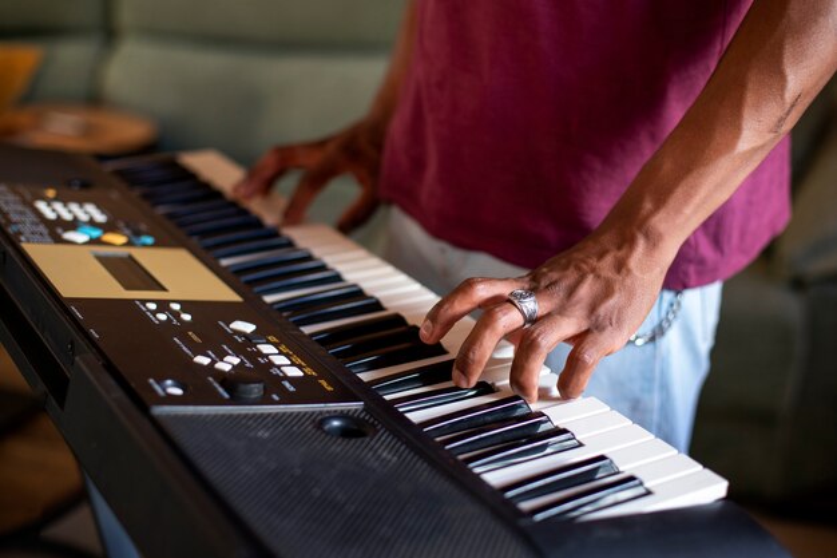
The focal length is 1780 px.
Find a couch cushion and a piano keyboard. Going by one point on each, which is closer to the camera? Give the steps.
Couch cushion: at (240, 93), depth ≈ 332.6 cm
Piano keyboard: at (413, 371), depth ≈ 131.7 cm
Comparison: 131.7 < 332.6
Answer: piano keyboard
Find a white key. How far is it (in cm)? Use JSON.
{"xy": [570, 455], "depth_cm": 120.8}
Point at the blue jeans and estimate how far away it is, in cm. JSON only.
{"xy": [621, 374], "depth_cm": 152.3}
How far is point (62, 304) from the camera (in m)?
1.327
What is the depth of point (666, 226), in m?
1.304
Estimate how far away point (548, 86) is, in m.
1.461
